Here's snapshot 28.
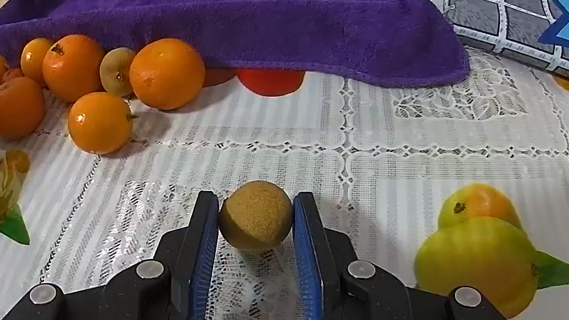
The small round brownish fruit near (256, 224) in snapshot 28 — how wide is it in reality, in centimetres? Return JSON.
{"estimate_cm": 2.6}
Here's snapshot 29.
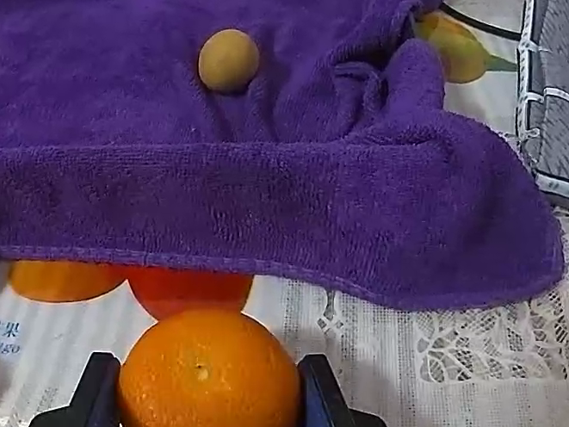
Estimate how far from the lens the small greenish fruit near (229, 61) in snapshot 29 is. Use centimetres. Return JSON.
{"estimate_cm": 19.7}
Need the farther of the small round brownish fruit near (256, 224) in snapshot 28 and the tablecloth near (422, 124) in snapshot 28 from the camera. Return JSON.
{"estimate": "tablecloth"}
